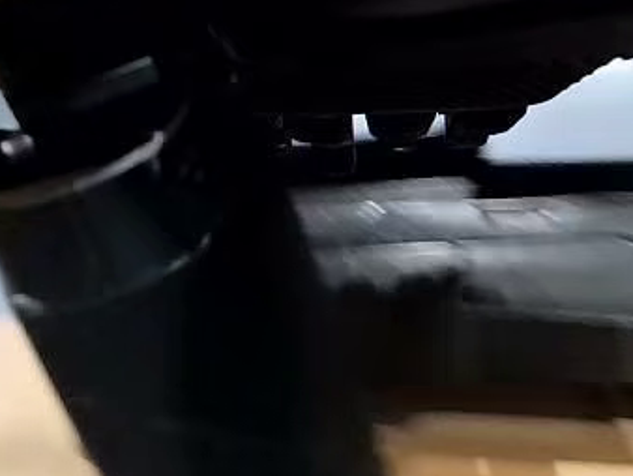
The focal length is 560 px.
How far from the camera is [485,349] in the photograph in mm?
143

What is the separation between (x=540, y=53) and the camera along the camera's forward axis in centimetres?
6.6

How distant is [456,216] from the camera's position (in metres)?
0.162

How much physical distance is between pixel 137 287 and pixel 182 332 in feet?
0.039

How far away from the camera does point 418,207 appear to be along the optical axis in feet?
0.554

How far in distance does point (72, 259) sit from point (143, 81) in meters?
0.020

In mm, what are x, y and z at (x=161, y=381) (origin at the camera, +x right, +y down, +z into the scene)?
(-17, 15, 61)

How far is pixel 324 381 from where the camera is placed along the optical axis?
66 mm

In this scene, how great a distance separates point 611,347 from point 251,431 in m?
0.088

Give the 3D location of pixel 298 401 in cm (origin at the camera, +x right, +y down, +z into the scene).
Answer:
(-0.2, 2.0, 6.8)

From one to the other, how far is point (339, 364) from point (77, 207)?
0.033 metres

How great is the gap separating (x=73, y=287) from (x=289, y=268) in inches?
0.79

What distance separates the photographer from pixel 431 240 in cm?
15.9

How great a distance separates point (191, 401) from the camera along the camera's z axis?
2.45 inches

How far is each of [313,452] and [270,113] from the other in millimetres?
44

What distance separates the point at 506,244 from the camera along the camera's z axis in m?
0.154

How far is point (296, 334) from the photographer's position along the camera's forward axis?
0.208ft

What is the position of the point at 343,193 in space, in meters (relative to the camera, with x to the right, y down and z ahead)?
(0.009, -0.015, 0.183)
